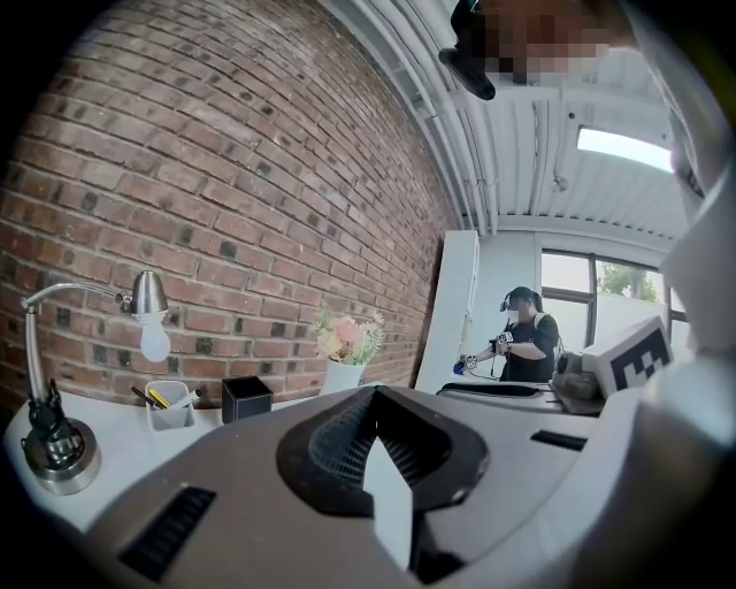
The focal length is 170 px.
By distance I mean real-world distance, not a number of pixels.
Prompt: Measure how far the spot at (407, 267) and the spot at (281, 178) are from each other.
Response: That's roughly 796 millimetres.

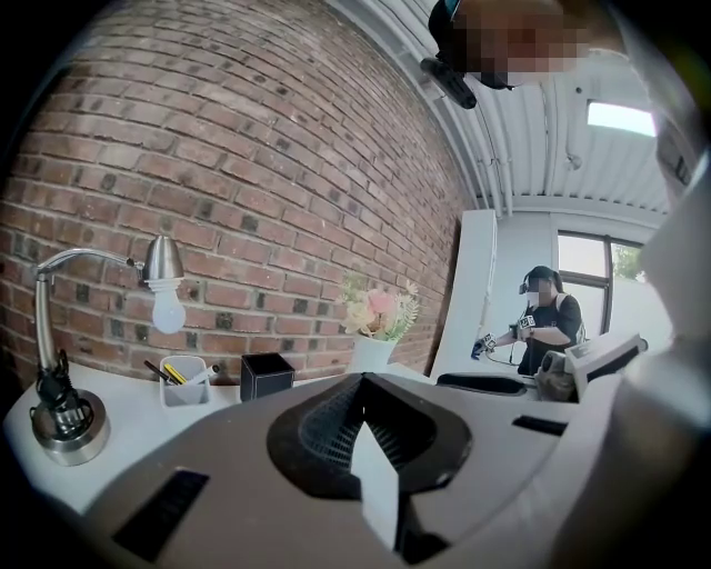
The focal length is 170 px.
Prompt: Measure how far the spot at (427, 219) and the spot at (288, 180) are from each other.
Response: That's roughly 787 millimetres.

